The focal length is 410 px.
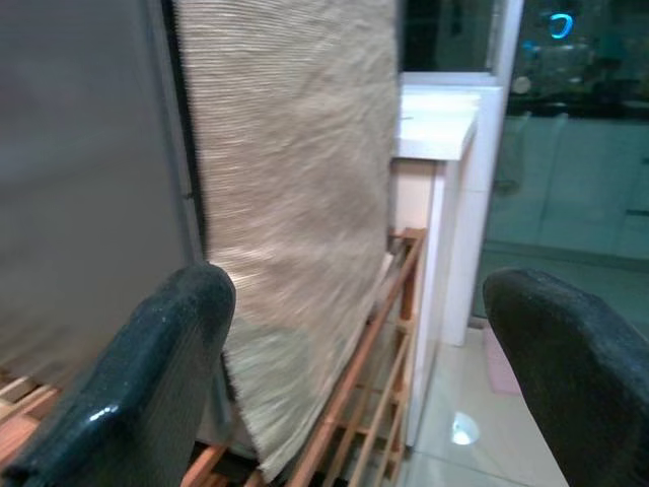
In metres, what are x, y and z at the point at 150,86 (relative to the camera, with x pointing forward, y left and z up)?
(0.175, 0.076, 0.069)

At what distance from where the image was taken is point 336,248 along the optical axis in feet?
1.075

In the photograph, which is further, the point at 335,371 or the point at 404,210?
the point at 404,210

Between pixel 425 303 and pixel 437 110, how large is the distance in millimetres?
455

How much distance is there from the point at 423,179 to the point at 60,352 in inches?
22.23

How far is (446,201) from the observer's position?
2.474 ft

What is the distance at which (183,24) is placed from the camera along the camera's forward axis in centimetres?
16.7

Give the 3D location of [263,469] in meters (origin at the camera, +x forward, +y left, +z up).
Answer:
(0.258, 0.041, -0.140)

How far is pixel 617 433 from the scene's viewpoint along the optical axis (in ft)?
0.198

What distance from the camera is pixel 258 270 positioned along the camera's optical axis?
0.229 meters

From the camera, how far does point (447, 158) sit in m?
0.659

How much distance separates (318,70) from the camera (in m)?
0.258

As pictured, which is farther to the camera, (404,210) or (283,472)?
(404,210)

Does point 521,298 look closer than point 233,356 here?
Yes

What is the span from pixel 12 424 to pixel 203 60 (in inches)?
13.19

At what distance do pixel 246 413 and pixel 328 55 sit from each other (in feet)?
0.757

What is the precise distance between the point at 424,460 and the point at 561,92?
39.61 inches

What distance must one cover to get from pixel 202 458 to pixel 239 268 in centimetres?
16.0

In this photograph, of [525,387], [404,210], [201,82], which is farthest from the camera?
[404,210]

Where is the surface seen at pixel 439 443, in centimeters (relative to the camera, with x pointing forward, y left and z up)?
(97.4, -26.5, -46.7)

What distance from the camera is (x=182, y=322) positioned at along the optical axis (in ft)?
0.227

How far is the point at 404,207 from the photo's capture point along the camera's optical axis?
0.723 metres

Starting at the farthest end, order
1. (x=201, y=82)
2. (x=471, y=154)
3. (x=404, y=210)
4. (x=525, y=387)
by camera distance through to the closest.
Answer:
(x=471, y=154), (x=404, y=210), (x=201, y=82), (x=525, y=387)
